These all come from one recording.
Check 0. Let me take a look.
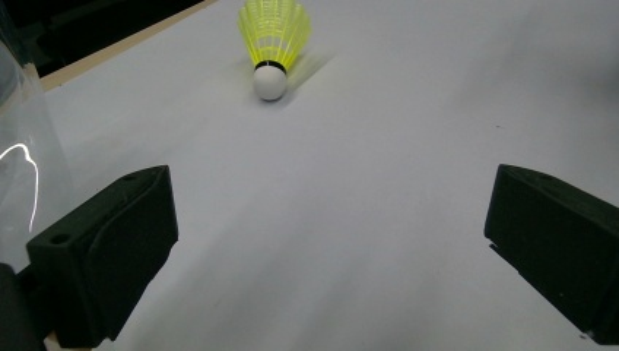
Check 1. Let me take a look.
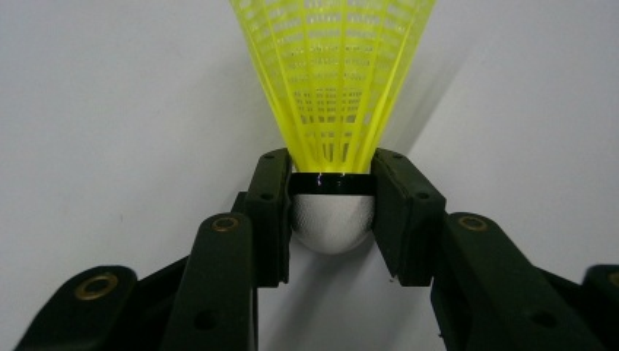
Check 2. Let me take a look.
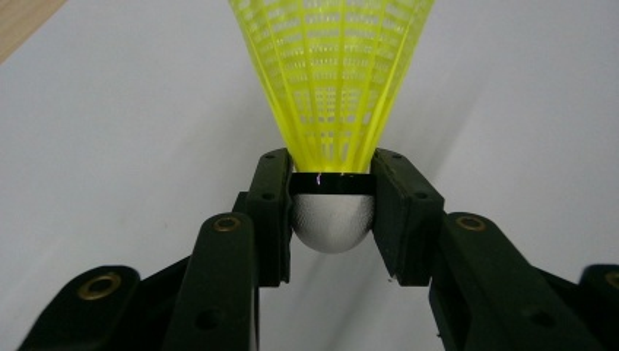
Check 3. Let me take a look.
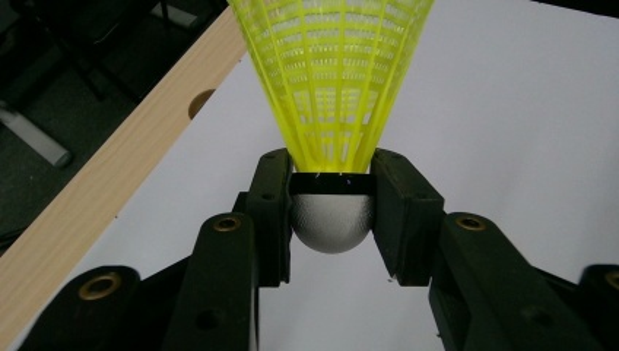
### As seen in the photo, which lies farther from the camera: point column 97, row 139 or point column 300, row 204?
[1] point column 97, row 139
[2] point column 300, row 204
1

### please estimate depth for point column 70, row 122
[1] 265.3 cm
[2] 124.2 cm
2

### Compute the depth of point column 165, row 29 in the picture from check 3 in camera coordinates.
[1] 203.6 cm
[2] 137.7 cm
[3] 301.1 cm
2

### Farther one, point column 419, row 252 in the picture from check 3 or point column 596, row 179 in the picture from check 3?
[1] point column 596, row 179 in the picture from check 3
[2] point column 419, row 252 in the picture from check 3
1

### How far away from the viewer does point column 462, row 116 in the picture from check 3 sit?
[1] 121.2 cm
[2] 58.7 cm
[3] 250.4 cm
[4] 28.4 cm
4

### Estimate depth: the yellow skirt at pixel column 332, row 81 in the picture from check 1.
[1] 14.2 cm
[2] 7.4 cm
2

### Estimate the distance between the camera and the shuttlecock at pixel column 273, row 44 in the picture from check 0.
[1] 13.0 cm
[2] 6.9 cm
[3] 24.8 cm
3

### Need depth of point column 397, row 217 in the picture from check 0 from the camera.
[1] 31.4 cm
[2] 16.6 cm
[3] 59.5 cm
2

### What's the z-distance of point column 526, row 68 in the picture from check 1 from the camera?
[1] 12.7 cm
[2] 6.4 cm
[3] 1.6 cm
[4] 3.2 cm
1

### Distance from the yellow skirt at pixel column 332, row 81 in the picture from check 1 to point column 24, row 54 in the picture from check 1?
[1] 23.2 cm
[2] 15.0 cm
2

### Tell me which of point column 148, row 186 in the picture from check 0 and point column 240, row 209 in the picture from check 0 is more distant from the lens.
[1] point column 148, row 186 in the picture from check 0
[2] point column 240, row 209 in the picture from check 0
2

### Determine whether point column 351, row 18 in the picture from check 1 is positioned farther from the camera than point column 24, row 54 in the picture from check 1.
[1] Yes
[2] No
2

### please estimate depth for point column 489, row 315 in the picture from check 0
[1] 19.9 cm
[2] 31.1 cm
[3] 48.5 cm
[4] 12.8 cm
4

